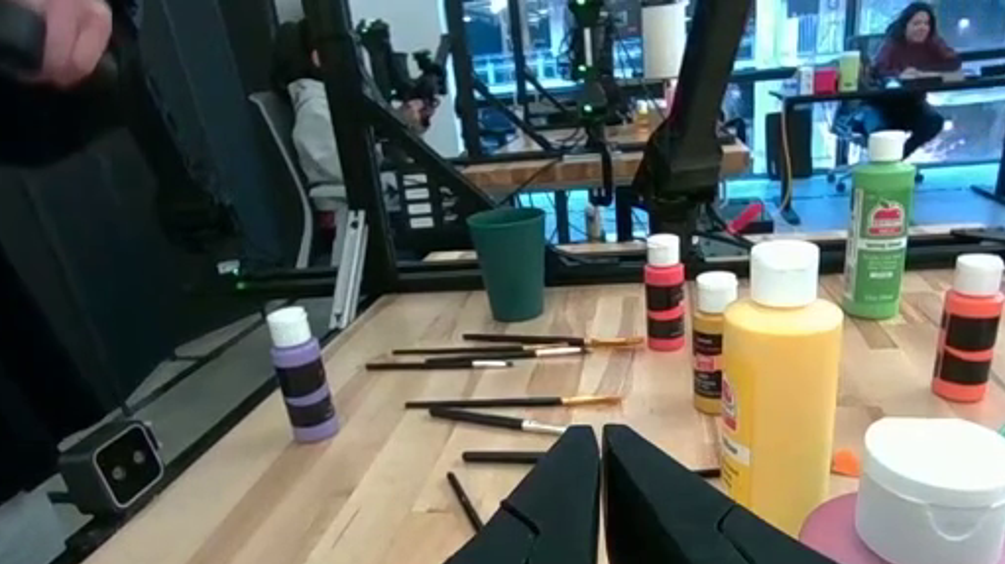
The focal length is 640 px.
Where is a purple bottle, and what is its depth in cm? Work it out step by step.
Location: (297, 350)
Edge pixels: (285, 310), (319, 439)
Span in pixels = √((319 − 285)² + (439 − 310)²) = 133 px
Actual span ≈ 10.1 cm
Distance from the camera = focal length × actual span / span in pixels = 640 × 10.1 / 133 = 48.6 cm
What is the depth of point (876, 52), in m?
3.55
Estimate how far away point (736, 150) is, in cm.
172.5
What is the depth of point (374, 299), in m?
0.80
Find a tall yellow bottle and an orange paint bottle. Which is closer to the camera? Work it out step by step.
Tall yellow bottle: at (781, 327), depth ≈ 25.9 cm
Orange paint bottle: at (974, 297), depth ≈ 42.0 cm
Depths: 25.9 < 42.0
Closer to the camera: tall yellow bottle
